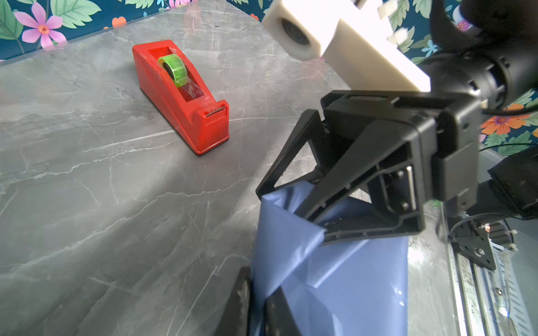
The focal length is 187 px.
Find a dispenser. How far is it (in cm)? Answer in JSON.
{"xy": [180, 96], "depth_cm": 24.5}
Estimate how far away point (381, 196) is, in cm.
10.6
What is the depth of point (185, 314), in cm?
18.4
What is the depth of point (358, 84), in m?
0.123
